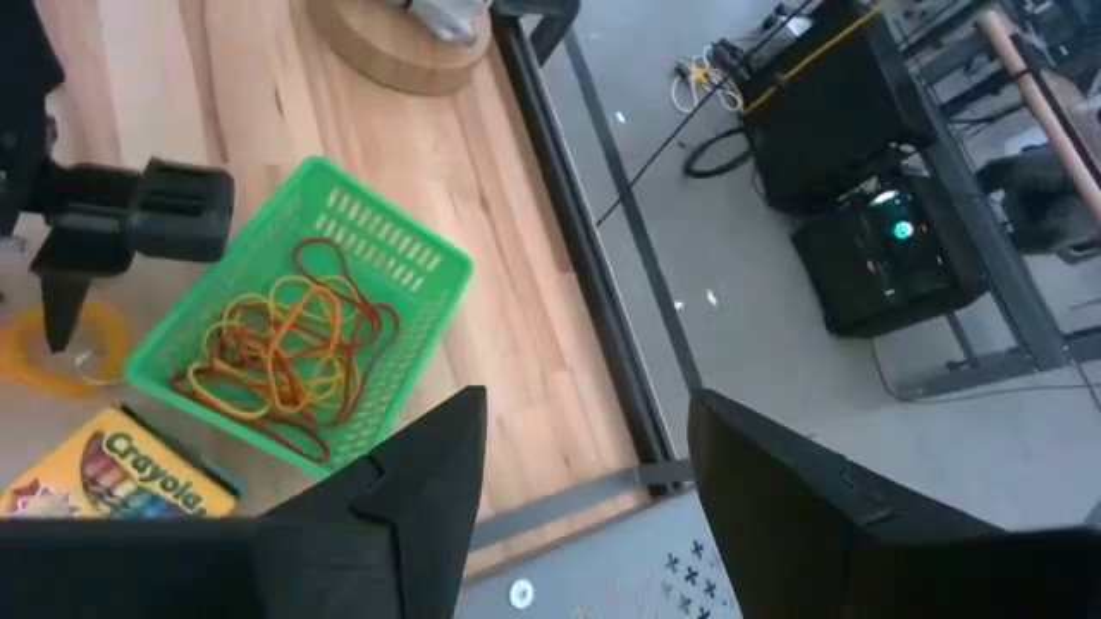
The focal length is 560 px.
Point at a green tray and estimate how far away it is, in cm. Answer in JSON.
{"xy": [410, 272], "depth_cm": 36.1}
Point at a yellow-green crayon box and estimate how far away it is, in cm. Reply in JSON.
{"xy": [112, 473], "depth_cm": 24.2}
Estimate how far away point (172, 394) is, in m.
0.237
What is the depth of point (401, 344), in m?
0.349
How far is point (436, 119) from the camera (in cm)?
44.4
